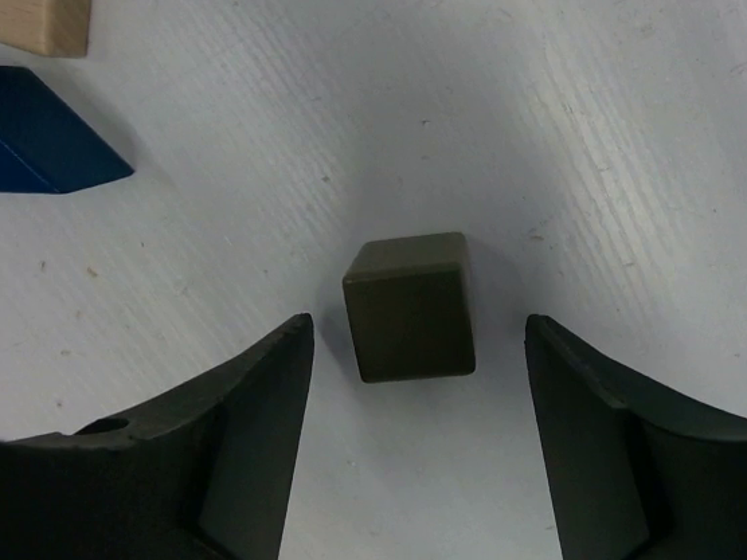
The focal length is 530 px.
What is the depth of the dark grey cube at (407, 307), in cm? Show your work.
Real size ~ 2.9 cm
Edges: (347, 313), (468, 302)
Apparent size = sqrt((468 - 347)**2 + (313 - 302)**2) = 121 px
Distance from the camera = focal length * real size / apparent size = 530 * 2.9 / 121 = 12.7 cm
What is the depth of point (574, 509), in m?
0.102
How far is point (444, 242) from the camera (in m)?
0.138
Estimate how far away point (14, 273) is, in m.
0.164
